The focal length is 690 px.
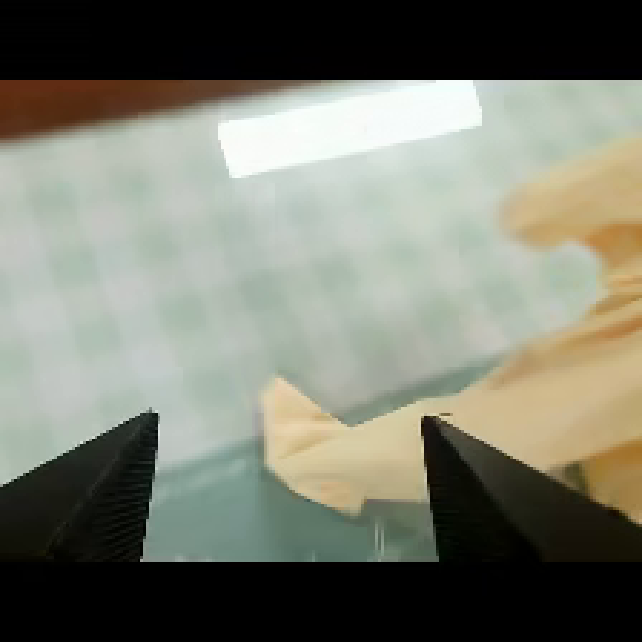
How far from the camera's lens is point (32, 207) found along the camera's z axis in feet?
2.10

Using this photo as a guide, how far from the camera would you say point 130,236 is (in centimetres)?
64.6

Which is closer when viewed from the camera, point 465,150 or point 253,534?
point 253,534

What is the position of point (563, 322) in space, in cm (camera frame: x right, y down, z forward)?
(26.6, -1.0, 69.4)

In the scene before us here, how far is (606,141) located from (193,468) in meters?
0.61

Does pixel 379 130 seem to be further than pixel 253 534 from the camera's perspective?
Yes

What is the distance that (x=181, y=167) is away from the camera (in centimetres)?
69.1

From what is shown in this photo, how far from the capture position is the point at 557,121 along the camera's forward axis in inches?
32.06

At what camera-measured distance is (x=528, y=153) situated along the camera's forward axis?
2.573ft

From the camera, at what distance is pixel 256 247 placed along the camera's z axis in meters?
0.67

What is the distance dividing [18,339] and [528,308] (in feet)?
1.58

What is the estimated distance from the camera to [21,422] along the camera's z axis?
55.4 centimetres

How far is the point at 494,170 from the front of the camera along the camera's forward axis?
764 mm

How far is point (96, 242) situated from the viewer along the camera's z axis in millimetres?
636

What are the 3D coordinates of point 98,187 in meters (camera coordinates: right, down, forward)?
(-0.193, -0.139, 0.662)

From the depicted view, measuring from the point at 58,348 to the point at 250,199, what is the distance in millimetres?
238

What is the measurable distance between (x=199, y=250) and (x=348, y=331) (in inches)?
6.29

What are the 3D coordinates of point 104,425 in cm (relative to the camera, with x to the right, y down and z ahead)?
(-16.0, 7.7, 56.5)

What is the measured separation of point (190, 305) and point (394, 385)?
0.653 feet

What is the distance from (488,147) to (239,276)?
33.8 cm
